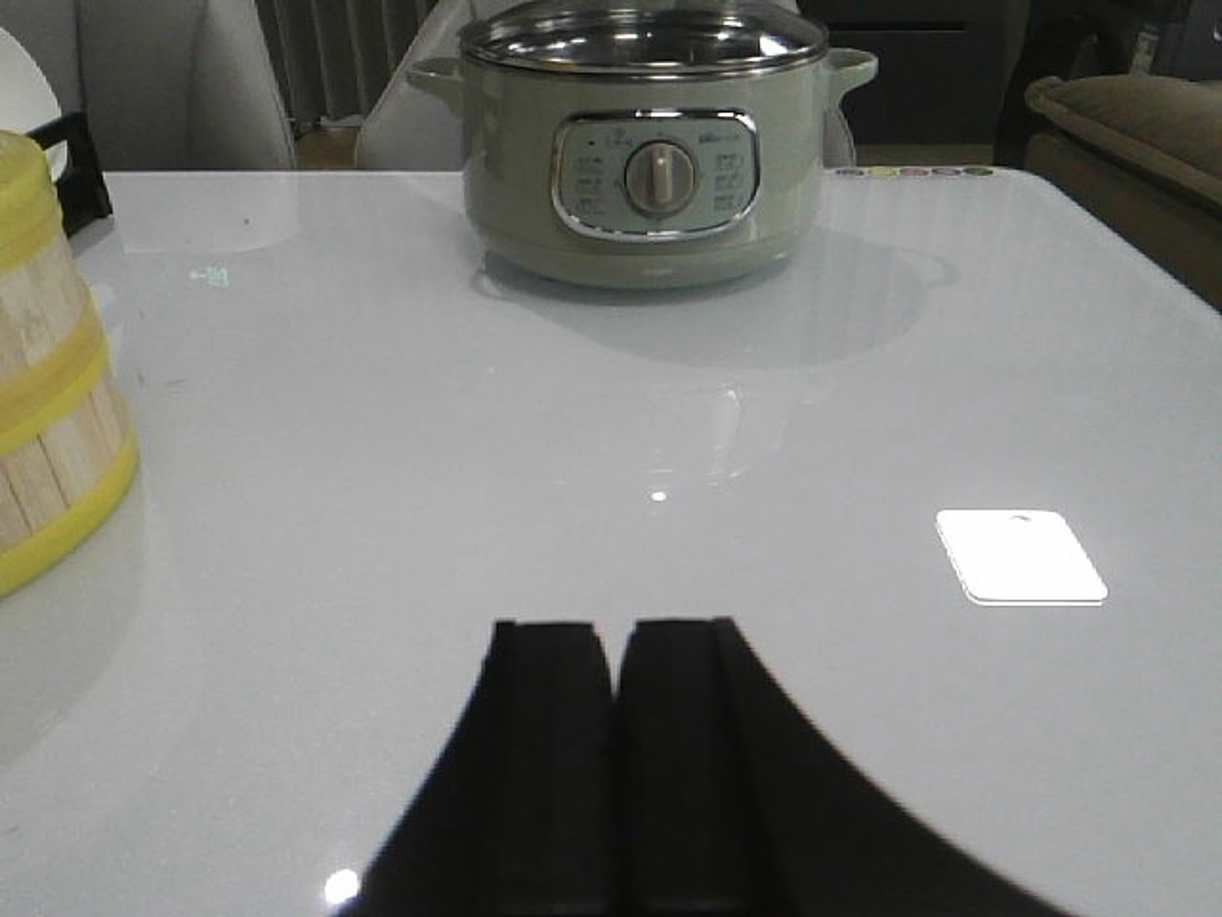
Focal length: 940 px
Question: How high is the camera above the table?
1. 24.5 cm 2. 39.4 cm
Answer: 1

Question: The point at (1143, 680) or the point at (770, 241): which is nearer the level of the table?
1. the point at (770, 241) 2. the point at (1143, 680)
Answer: 2

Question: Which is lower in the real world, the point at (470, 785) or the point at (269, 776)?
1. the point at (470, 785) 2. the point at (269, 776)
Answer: 2

